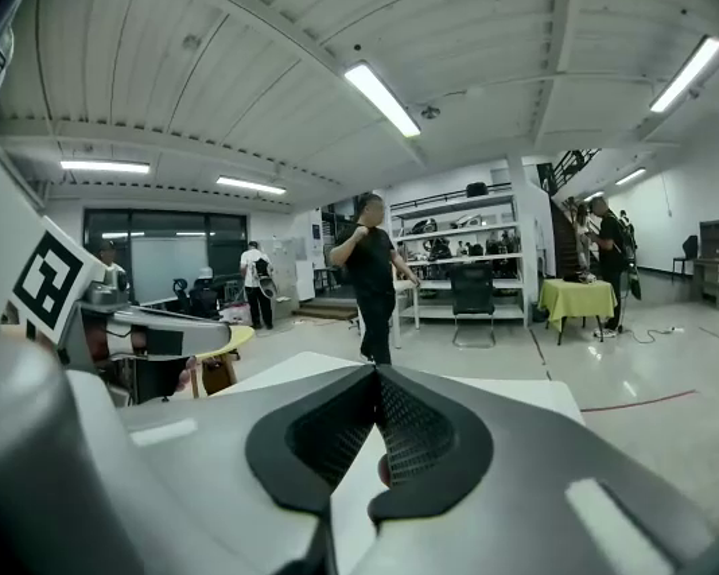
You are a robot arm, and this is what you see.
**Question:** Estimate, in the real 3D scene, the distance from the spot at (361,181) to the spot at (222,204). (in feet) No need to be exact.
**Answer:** 10 feet

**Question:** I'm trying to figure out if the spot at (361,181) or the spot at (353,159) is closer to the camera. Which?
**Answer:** the spot at (353,159)

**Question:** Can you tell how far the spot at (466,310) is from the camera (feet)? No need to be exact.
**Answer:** 7 feet

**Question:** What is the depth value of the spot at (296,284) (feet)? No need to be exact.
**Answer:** 17 feet

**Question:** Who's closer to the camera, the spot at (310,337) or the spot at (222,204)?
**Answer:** the spot at (310,337)

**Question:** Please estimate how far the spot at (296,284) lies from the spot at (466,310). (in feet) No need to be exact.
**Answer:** 13 feet

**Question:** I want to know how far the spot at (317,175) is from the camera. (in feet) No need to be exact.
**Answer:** 12 feet

